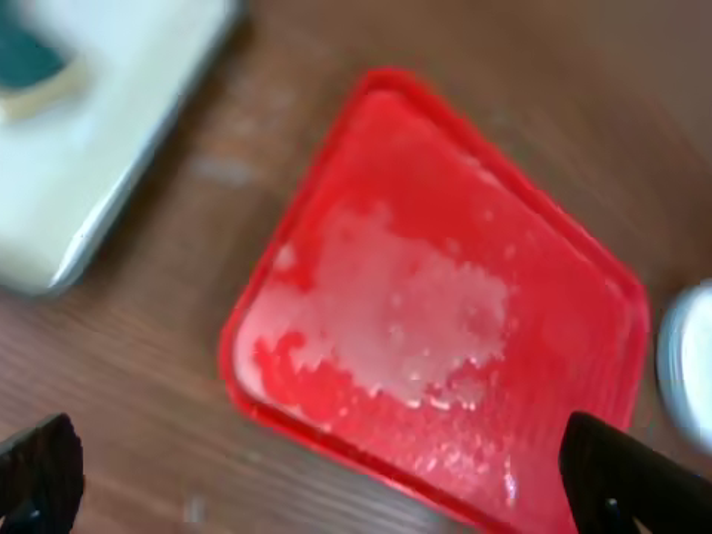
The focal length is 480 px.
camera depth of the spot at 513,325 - 44.4 cm.
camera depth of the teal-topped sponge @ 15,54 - 26.1 cm.
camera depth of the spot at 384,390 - 36.7 cm.
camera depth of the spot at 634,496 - 7.7 cm.
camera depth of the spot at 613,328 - 52.0 cm.
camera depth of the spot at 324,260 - 35.1 cm.
